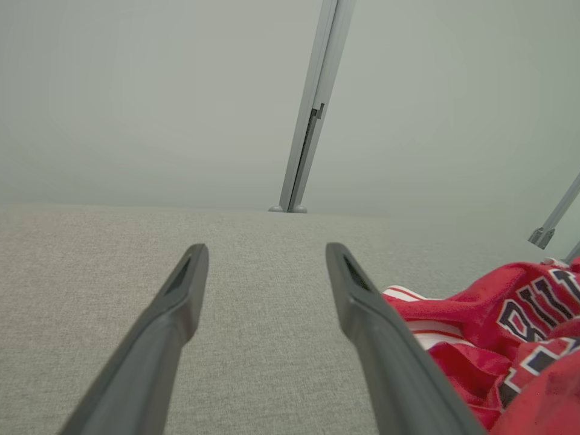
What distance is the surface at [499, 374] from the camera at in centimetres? Around 20.6 centimeters
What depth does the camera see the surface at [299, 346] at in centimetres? Around 23.9 centimeters
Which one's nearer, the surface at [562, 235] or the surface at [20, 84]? The surface at [20, 84]
